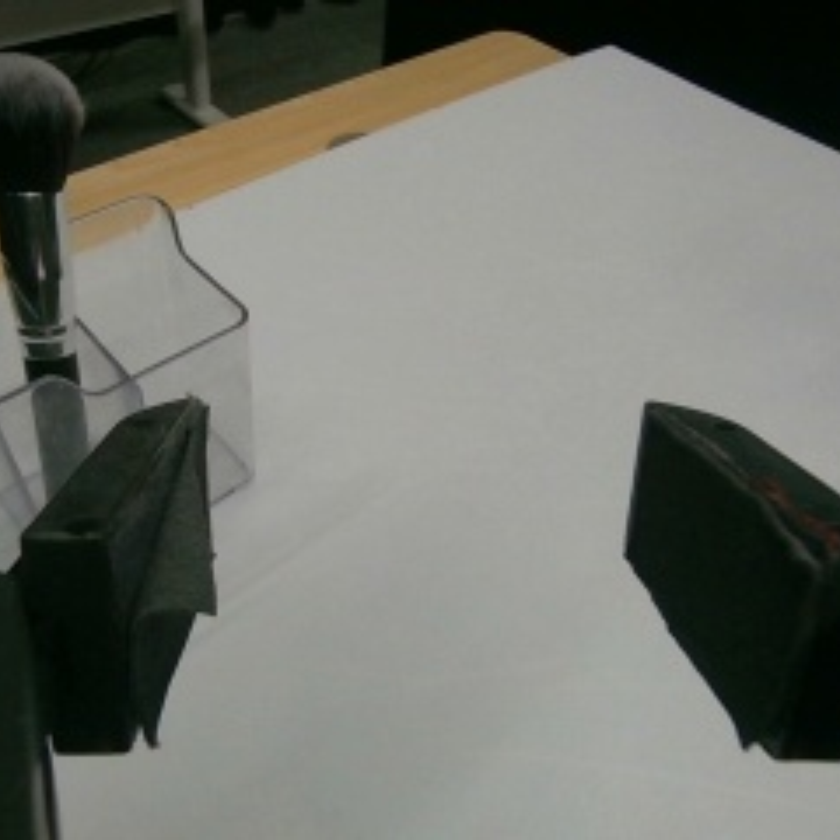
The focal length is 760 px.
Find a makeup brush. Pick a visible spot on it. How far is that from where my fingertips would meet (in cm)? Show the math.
Where the fingertips would meet: pixel (412, 471), depth ≈ 11.4 cm
Makeup brush: pixel (15, 96), depth ≈ 20.4 cm
Forward = object depth - fingertip depth = 20.4 - 11.4 = 9.0 cm
Right of the fingertips ≈ -9.9 cm
Down from the fingertips ≈ -9.5 cm
Total distance = √(forward² + right² + down²) = √(9.0² + (-9.9)² + (-9.5)²) = 16.4 cm
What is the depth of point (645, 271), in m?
0.418
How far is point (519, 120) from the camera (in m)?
0.522
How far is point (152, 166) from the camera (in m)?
0.495
